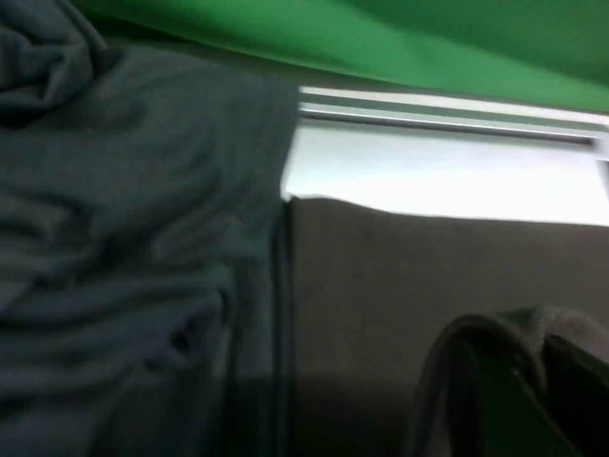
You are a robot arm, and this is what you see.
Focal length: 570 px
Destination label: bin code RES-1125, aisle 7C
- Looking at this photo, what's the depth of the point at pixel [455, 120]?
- Approx. 274 mm.
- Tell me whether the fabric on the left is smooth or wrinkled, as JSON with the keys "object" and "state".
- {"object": "fabric on the left", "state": "wrinkled"}
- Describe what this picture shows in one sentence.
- A blurry close-up shows dark bluish-grey fabric draped on the left, a flat dark brown surface beside it, a bright white strip behind, a vivid green area along the top, and a dark object with a curved edge at the lower right.
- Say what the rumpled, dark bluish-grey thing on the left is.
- It is a piece of cloth, possibly a garment.
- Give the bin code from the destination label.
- The bin code is RES-1125.
